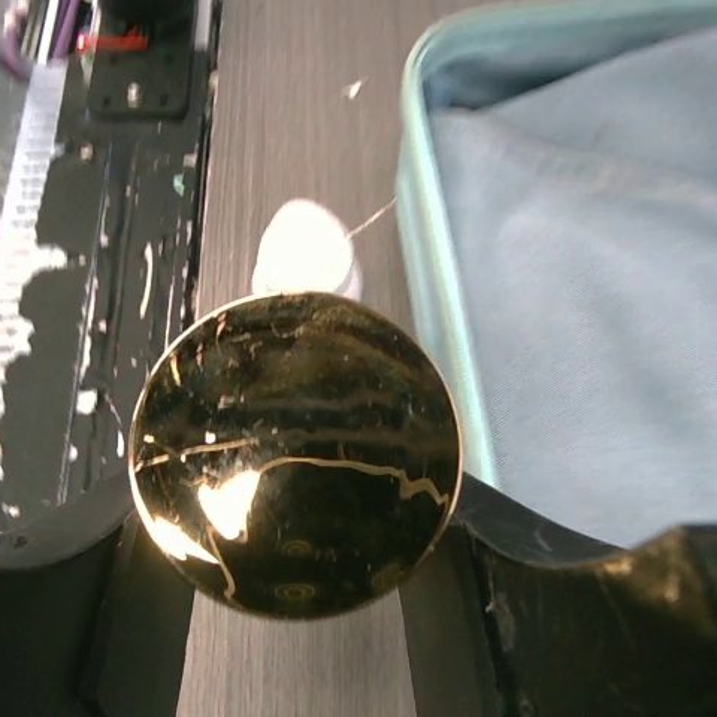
Operator: gold cap visible? (yes/no)
Robot: Yes.
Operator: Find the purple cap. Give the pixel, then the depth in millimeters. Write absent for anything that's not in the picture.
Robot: absent
